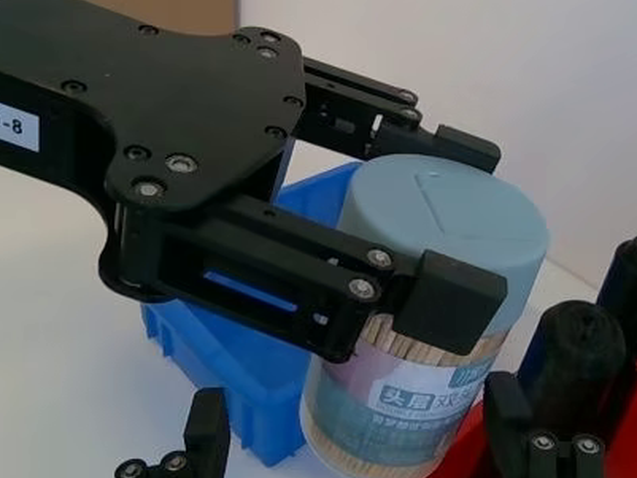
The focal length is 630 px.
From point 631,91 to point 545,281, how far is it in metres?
0.184

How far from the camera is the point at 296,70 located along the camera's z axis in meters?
0.170

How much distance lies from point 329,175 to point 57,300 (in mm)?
240

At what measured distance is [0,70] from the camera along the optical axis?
142 millimetres

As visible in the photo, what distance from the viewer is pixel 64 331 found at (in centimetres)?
47.4

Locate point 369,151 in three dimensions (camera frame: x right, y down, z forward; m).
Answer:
(0.015, -0.026, 0.181)

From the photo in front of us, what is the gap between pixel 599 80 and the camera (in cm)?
48.6

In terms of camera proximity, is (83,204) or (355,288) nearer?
(355,288)

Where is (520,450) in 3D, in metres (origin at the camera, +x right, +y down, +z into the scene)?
(0.040, 0.042, 0.125)

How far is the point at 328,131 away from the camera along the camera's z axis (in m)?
0.182

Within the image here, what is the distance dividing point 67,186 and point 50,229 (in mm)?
451

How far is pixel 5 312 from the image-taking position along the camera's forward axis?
1.597 feet

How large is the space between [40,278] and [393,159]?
431mm

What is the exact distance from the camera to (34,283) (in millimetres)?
511

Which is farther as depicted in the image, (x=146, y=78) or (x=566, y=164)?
(x=566, y=164)

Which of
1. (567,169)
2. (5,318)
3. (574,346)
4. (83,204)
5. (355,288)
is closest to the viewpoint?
(355,288)

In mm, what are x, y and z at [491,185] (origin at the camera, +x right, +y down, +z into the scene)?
(45, -14, 160)

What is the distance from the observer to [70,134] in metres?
0.147

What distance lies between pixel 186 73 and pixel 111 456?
0.312m

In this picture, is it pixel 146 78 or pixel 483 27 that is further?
pixel 483 27

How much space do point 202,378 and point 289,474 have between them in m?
0.080

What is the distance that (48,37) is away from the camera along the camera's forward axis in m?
0.153

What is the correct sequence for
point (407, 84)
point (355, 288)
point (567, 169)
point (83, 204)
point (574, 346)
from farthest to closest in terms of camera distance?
point (407, 84)
point (83, 204)
point (567, 169)
point (574, 346)
point (355, 288)
